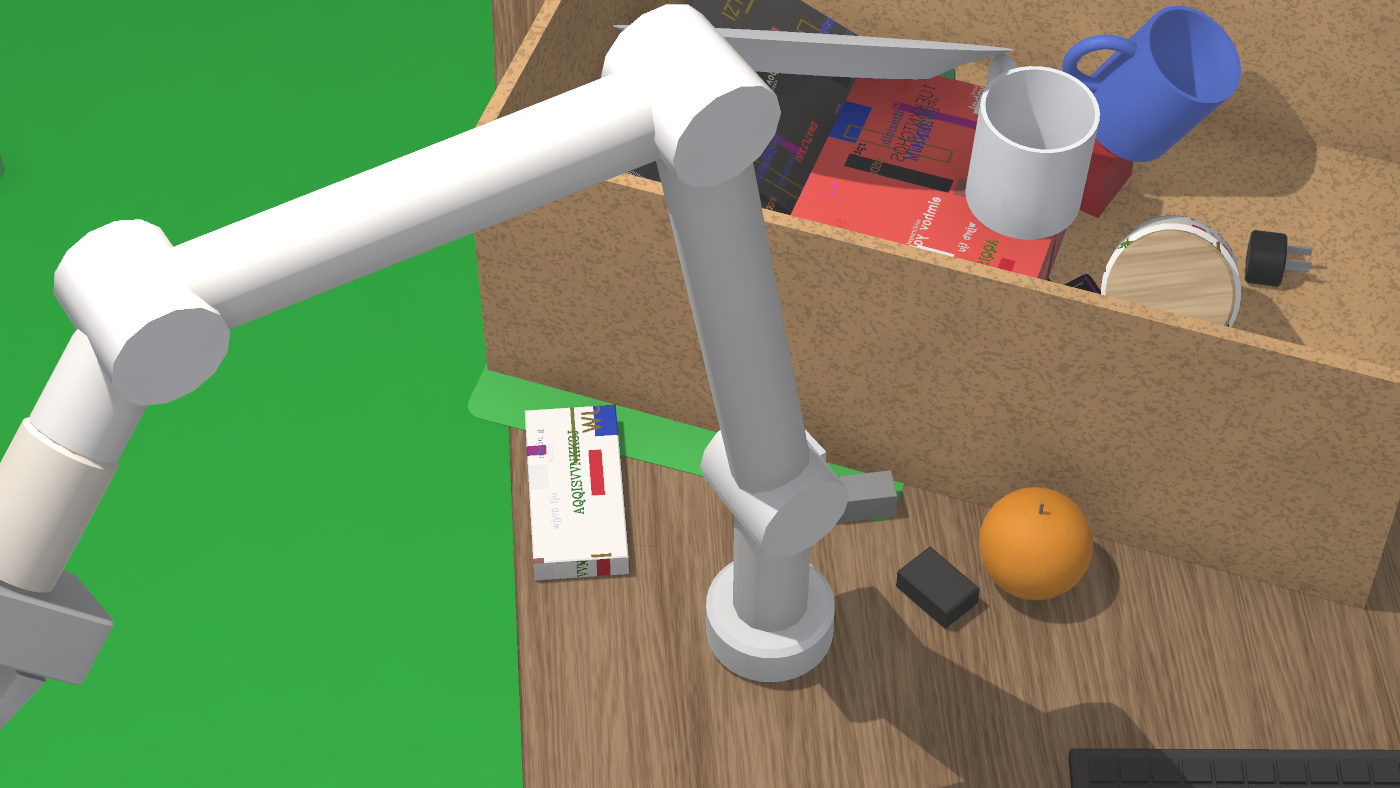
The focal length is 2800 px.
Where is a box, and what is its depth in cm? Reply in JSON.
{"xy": [576, 493], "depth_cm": 181.5}
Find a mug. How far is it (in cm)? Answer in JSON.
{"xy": [1143, 91], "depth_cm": 190.0}
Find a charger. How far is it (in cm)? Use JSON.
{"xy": [1272, 258], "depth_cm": 192.4}
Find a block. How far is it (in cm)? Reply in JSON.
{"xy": [937, 587], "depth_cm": 177.0}
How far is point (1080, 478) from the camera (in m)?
1.78
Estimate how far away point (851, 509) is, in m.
1.81
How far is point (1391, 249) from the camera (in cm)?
196.8
